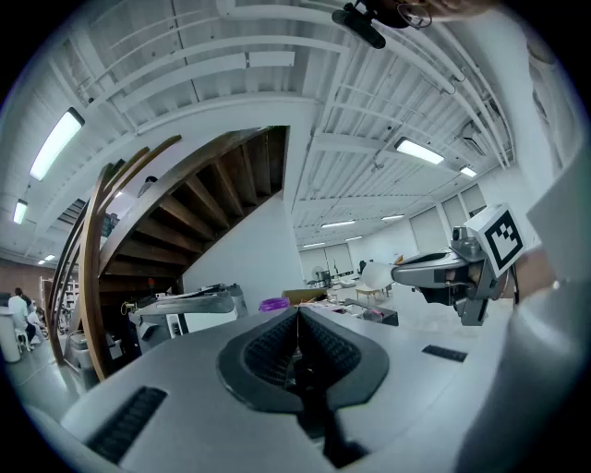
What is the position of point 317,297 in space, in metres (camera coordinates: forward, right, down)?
(1.625, 0.251, 0.732)

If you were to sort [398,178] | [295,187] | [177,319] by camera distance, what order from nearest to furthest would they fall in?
[177,319], [295,187], [398,178]

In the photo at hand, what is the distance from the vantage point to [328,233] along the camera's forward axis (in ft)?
13.625

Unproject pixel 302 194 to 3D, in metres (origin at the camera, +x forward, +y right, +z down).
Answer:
(2.768, 0.116, -0.881)

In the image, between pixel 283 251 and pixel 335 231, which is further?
pixel 335 231

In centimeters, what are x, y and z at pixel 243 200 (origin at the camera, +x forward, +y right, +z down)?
(191.5, -77.6, -54.6)

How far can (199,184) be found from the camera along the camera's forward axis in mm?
1061

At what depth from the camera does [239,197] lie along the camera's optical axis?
182.7 centimetres

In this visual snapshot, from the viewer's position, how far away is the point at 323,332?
0.075m

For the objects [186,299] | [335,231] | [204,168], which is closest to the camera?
[186,299]

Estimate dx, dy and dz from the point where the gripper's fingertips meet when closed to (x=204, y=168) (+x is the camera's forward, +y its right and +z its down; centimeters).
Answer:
(88.5, -79.6, -64.5)

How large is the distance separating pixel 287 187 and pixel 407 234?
3993 mm

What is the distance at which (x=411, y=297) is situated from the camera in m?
2.447

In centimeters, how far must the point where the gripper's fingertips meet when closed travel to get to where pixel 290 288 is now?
217.0

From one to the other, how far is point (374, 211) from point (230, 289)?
4.041m

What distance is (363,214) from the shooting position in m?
3.849

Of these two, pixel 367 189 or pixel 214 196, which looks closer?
pixel 214 196

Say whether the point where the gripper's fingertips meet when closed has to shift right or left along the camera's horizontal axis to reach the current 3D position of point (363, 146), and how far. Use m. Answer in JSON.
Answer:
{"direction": "right", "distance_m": 0.854}

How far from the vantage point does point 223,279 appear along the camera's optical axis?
1866mm

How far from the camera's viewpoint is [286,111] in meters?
0.905

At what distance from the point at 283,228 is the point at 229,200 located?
983 mm

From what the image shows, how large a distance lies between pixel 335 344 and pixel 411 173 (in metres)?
3.543

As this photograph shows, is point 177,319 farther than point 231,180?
No

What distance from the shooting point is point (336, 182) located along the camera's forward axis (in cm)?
251.3

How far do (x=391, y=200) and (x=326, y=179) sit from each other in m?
2.164

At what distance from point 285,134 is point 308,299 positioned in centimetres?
189.0

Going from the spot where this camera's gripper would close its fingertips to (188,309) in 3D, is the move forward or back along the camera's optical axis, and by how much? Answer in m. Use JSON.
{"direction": "forward", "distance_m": 0.526}
